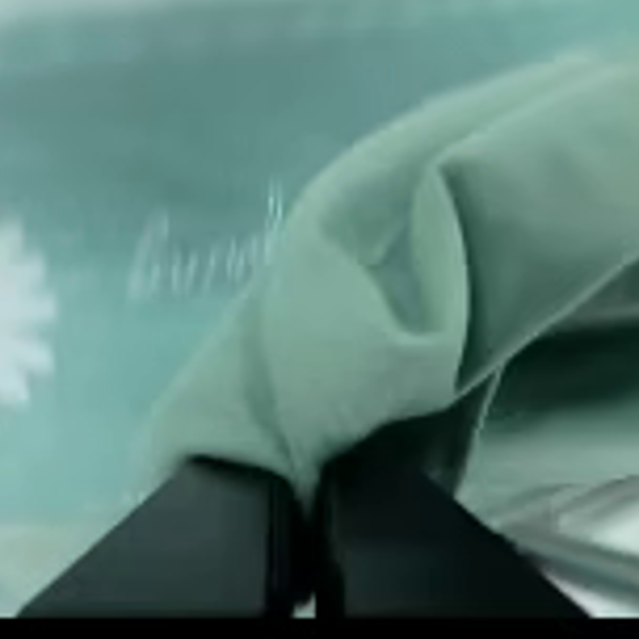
Input: I want to know how far point x=245, y=10 is from the camera.
Output: About 52.0 centimeters
Input: What's nearer the camera in this picture, point x=241, y=81 or point x=27, y=489?
Output: Point x=27, y=489
Input: Point x=308, y=56 vs point x=27, y=203: how much deeper into the scene is the first?
Output: About 8.1 centimeters
